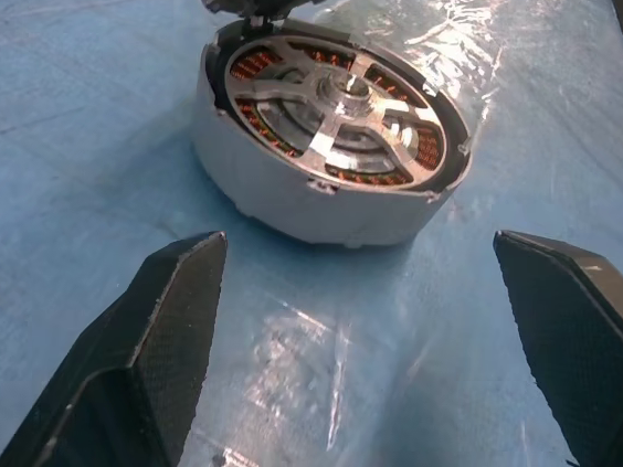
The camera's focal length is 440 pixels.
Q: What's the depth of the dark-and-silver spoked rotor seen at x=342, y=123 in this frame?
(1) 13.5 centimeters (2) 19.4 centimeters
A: 1
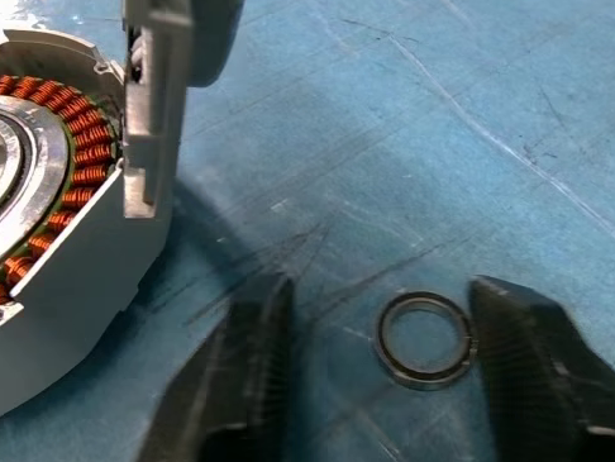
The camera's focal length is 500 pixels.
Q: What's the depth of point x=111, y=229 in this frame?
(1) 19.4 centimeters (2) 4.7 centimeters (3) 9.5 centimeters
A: 3
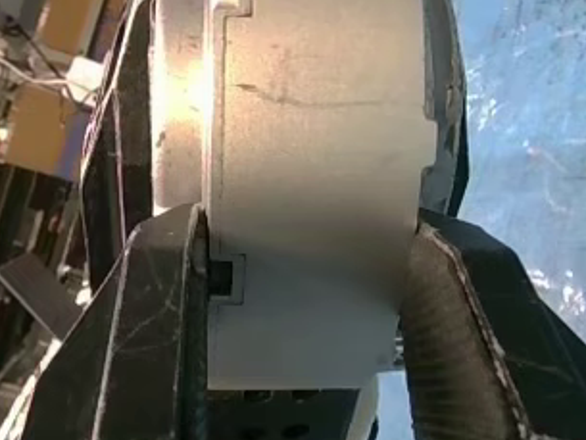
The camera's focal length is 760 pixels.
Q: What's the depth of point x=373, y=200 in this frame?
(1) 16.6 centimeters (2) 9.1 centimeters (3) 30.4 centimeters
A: 2
